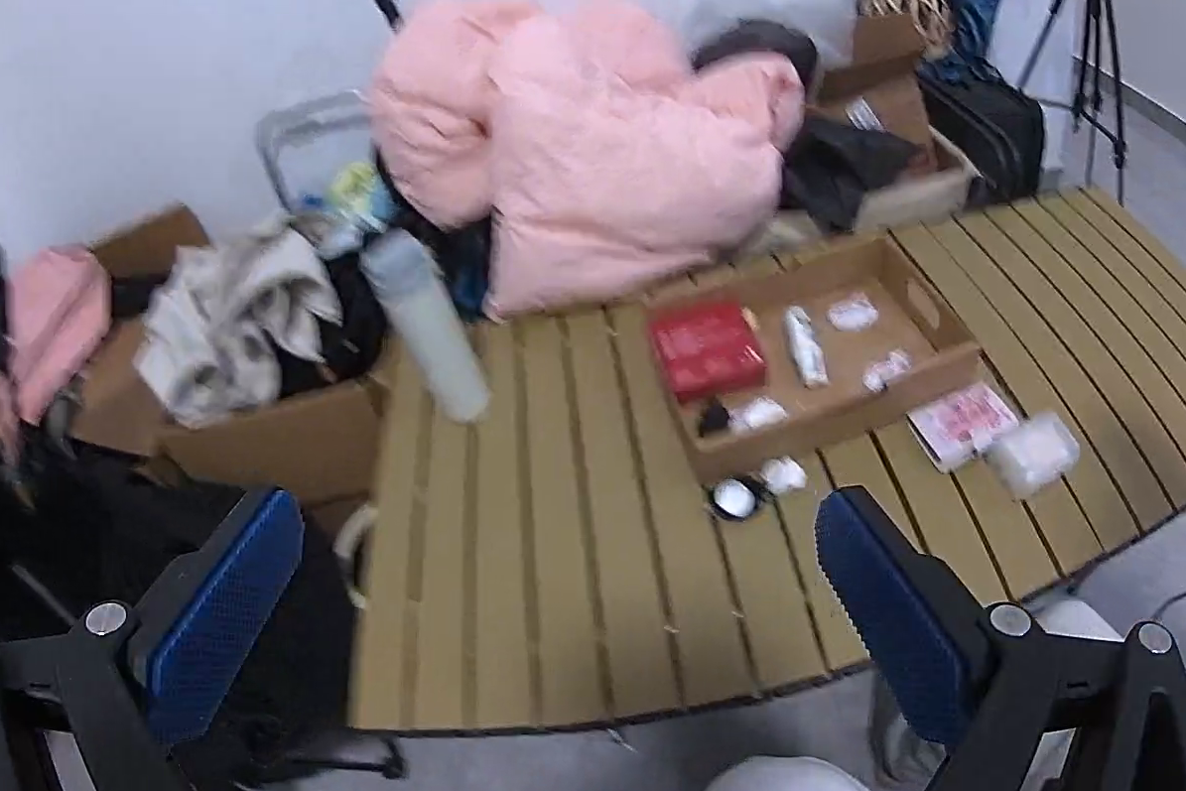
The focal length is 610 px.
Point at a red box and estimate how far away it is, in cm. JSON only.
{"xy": [706, 348], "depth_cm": 63.0}
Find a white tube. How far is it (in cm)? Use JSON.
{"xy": [805, 342], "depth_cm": 61.3}
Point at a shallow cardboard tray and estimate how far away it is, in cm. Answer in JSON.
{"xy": [928, 300], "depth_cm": 57.8}
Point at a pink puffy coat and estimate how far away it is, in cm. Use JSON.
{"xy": [590, 157], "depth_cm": 69.1}
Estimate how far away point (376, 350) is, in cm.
82.6
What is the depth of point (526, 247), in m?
0.726
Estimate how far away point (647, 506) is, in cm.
55.3
